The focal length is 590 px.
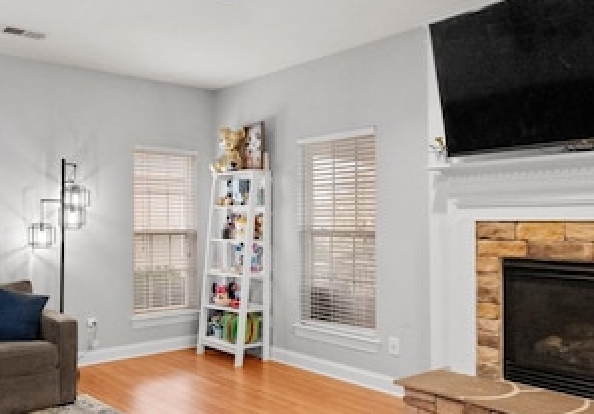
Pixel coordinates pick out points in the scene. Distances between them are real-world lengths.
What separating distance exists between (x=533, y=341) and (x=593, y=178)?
104 centimetres

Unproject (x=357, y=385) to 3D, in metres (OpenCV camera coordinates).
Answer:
(0.45, 1.43, 4.92)

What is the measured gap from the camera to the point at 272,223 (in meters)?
5.71

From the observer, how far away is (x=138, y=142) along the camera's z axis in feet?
18.3

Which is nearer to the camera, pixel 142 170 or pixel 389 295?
pixel 389 295

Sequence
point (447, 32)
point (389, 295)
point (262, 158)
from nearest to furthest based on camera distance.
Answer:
point (447, 32), point (389, 295), point (262, 158)

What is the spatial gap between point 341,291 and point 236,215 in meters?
1.30

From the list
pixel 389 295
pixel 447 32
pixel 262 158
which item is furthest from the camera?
pixel 262 158

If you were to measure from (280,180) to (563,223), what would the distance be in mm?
2505

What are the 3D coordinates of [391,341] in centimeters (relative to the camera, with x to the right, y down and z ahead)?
(68, 103, 475)

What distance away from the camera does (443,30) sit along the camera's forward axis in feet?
12.9

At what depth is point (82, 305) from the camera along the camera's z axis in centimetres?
513

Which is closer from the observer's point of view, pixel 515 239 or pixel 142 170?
pixel 515 239

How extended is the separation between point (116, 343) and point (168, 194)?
5.20ft

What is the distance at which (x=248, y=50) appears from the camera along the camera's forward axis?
4919mm

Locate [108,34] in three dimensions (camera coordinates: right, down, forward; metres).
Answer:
(-1.42, -1.30, 4.28)

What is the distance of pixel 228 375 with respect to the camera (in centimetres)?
502

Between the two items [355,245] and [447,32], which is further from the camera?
[355,245]

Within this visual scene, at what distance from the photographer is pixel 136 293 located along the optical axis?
221 inches

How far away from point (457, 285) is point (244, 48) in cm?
242

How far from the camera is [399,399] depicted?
461 centimetres

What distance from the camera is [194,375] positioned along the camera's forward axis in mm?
4947

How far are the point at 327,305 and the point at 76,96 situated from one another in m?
2.92
